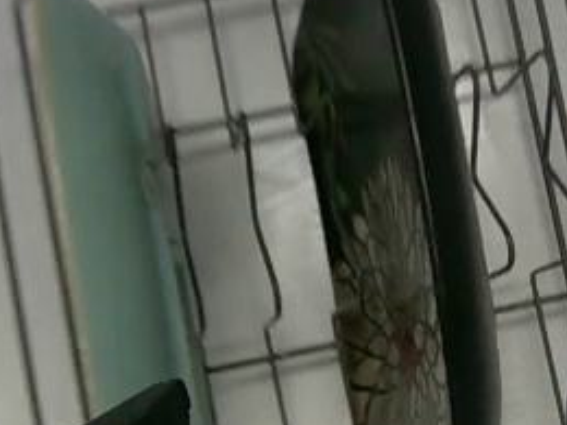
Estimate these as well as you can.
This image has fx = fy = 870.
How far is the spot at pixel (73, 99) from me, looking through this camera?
The spot at pixel (73, 99) sits 28.2 centimetres from the camera.
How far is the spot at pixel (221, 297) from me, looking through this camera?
The spot at pixel (221, 297) sits 40.8 centimetres from the camera.
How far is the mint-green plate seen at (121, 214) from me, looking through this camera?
The mint-green plate seen at (121, 214) sits 28.6 centimetres from the camera.
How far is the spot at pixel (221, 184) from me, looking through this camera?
The spot at pixel (221, 184) sits 41.9 centimetres from the camera.
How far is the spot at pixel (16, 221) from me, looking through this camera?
The spot at pixel (16, 221) sits 43.1 centimetres from the camera.
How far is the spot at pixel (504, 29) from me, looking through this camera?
The spot at pixel (504, 29) sits 41.4 centimetres from the camera.
